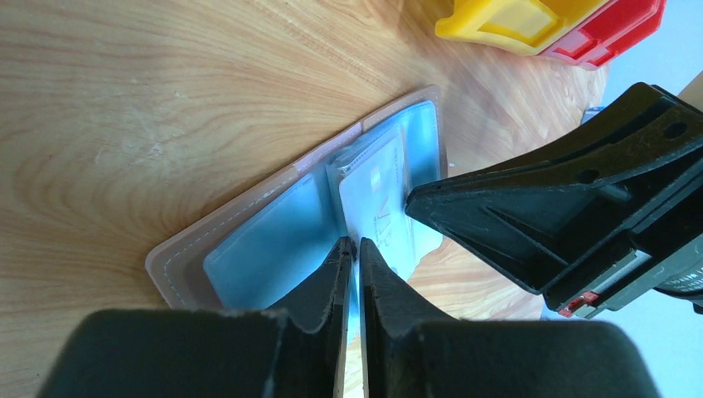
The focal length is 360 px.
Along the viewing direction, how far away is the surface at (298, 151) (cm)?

It's 13.8 centimeters away.

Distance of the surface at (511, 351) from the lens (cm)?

Somewhere near 3.1 centimeters.

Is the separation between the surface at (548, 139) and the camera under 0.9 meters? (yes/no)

Yes

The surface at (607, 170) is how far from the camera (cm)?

It's about 14.6 centimeters away.

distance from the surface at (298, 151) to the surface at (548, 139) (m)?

It comes to 0.397 meters.

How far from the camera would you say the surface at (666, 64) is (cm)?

Roughly 67.5 centimeters.

